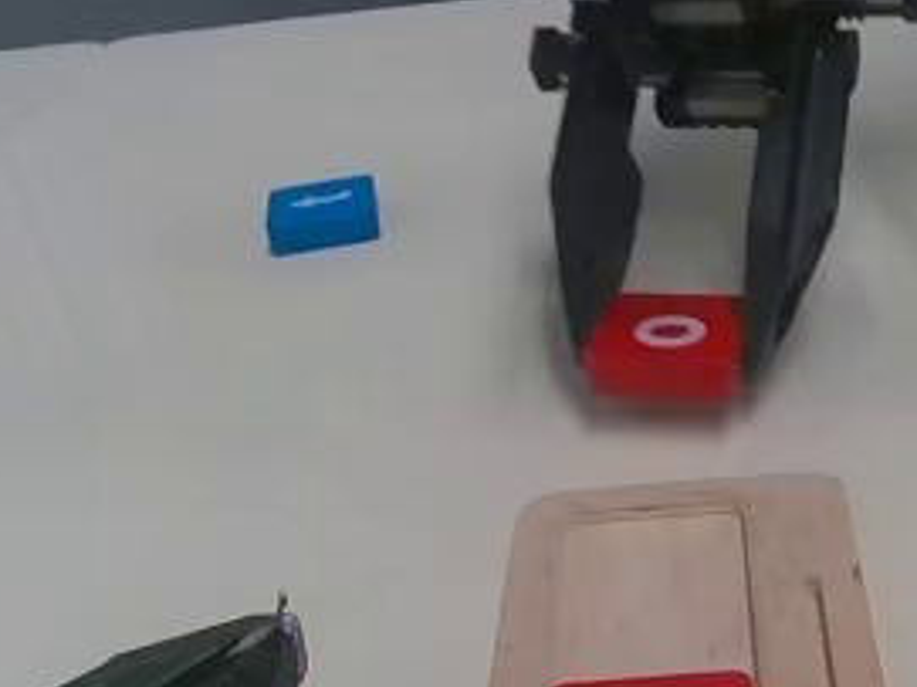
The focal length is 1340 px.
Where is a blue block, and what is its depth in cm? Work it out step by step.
Pixel: (329, 214)
Endpoints: (264, 226), (377, 206)
Size in the image = sqrt((377 - 264)**2 + (226 - 206)**2) = 115 px
Real size ~ 3.1 cm
Depth = focal length * real size / size in the image = 1340 * 3.1 / 115 = 36.1 cm
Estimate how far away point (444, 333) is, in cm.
32.0
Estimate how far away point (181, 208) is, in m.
0.41
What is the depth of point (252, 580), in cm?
24.5
